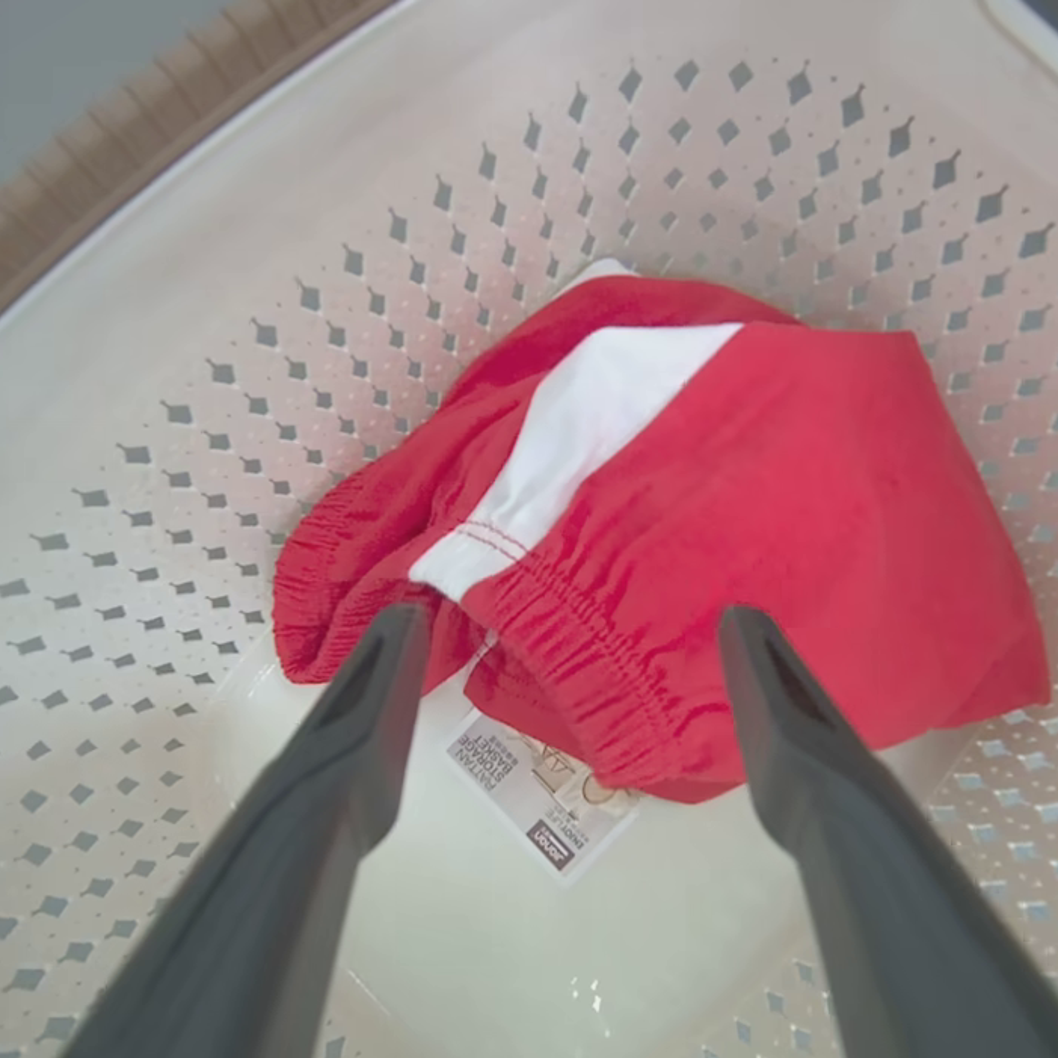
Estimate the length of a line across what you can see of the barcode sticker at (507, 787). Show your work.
Real size ~ 6.1 cm
Opposite edges: (444, 752), (609, 843)
Size in pixels = sqrt((609 - 444)**2 + (843 - 752)**2) = 188 px
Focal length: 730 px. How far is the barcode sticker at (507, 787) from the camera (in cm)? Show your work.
Depth = focal length * real size / size in pixels = 730 * 6.1 / 188 = 23.7 cm
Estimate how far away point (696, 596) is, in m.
0.14
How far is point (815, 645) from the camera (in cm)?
14.3
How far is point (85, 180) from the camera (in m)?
0.11
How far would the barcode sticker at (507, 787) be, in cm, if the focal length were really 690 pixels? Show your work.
Depth = focal length * real size / size in pixels = 690 * 6.1 / 188 = 22.4 cm
